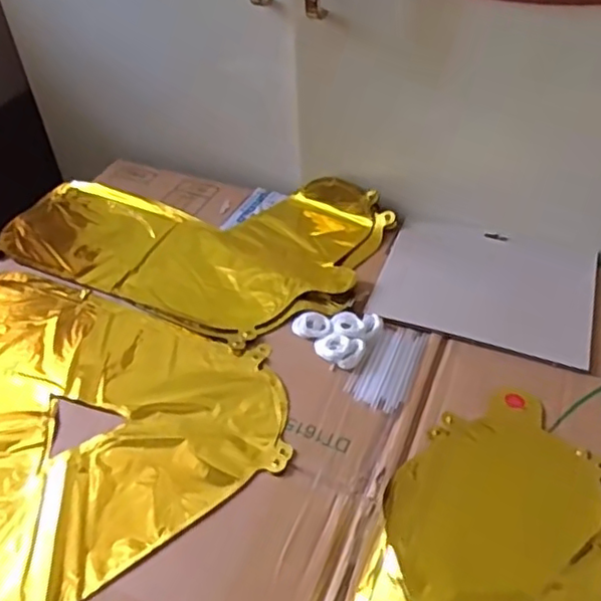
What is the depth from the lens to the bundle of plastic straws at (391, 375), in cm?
55.2
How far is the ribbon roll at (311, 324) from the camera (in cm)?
58.8
